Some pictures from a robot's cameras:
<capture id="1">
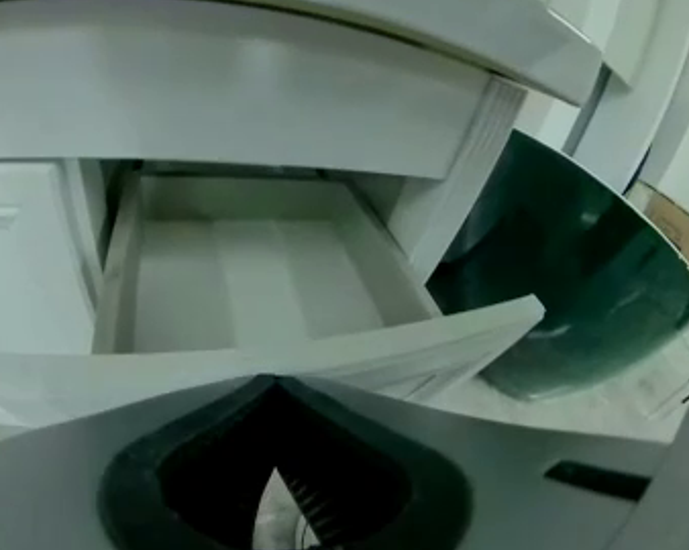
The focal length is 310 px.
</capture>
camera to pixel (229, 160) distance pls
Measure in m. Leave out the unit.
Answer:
0.166
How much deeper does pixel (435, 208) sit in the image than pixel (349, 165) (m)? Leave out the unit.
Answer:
0.071
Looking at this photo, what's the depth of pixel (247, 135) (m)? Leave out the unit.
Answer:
0.159
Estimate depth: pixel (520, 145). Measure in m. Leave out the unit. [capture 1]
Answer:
0.492
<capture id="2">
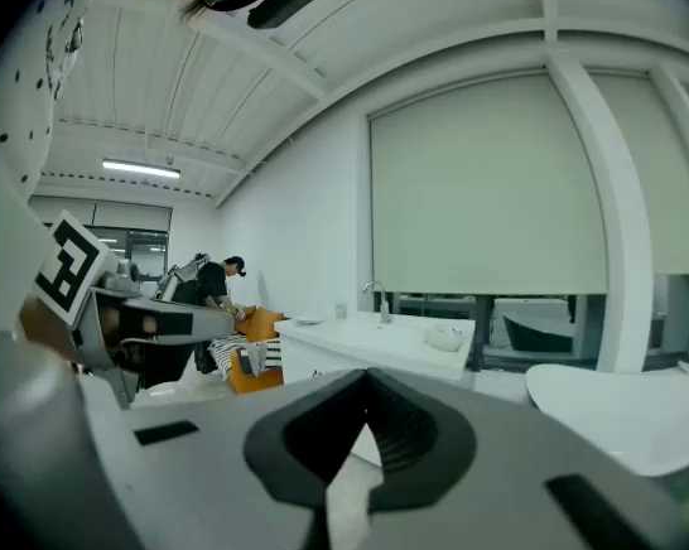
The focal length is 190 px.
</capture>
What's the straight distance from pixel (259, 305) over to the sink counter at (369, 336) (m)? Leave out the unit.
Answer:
1.963
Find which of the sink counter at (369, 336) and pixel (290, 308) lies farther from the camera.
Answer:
pixel (290, 308)
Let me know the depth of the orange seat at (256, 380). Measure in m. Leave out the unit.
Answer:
1.294
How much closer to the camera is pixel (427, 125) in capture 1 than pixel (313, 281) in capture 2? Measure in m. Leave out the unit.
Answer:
1.451
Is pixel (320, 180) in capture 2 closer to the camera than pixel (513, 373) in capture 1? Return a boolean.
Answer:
false
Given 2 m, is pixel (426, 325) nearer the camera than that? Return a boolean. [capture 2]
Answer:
true
